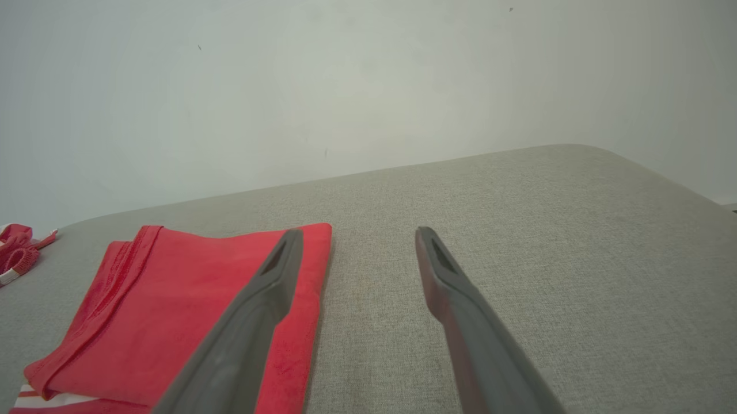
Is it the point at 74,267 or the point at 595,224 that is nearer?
the point at 595,224

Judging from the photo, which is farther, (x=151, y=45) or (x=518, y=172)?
(x=151, y=45)

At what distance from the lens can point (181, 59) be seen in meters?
0.533

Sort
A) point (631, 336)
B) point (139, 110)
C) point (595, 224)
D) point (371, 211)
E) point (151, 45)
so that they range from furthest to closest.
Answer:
point (139, 110) > point (151, 45) > point (371, 211) > point (595, 224) > point (631, 336)

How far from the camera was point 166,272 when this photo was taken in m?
0.238

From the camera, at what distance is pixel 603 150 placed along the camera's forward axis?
41.7cm

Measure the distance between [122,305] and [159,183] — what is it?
573 millimetres

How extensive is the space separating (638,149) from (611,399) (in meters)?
0.677

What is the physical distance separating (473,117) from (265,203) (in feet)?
1.438

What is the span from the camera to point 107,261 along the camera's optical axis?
9.85 inches

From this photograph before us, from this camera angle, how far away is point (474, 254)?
24.3 cm

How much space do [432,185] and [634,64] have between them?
1.655 ft

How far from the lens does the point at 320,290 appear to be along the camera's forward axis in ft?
0.733

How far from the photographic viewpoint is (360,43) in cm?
51.1

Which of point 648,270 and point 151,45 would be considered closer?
point 648,270

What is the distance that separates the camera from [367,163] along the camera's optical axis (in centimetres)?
62.4

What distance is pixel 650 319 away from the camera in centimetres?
17.2

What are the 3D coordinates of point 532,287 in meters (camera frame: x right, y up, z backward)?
(0.121, -0.045, -0.207)

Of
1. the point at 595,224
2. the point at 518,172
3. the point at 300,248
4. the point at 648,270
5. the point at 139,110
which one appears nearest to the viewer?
the point at 300,248

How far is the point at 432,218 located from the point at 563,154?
257 millimetres

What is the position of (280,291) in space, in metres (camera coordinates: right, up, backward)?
(-0.027, -0.019, -0.084)

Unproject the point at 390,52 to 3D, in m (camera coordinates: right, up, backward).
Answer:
(0.036, 0.326, -0.516)

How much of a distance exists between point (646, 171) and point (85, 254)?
0.744 metres
